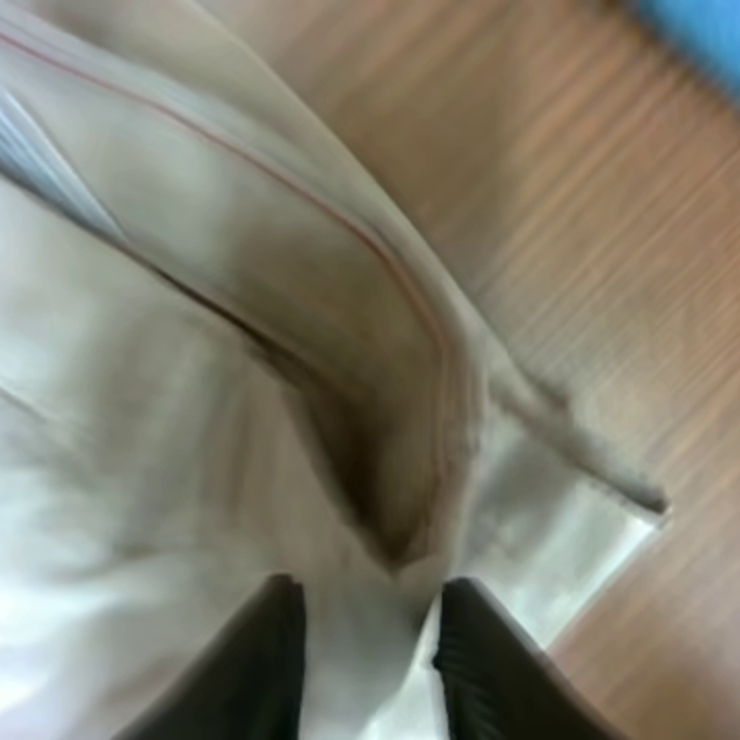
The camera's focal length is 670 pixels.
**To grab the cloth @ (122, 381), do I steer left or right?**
left

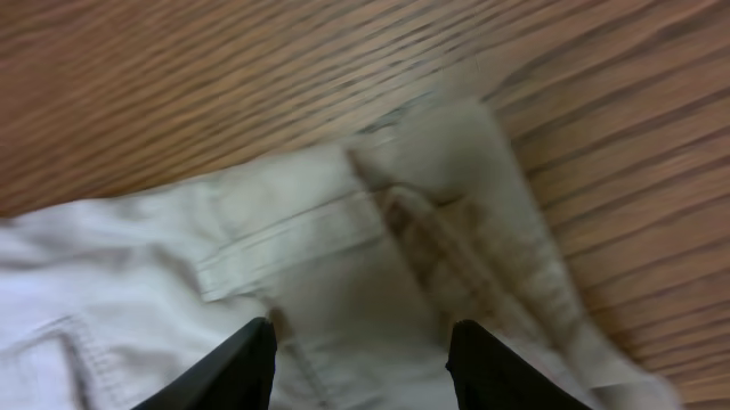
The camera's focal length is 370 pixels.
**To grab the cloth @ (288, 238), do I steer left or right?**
left

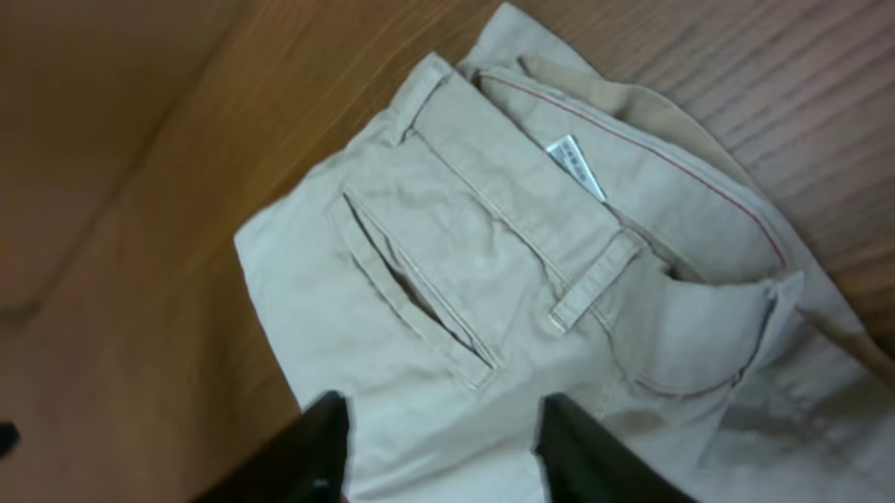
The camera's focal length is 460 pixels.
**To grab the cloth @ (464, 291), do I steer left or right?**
right

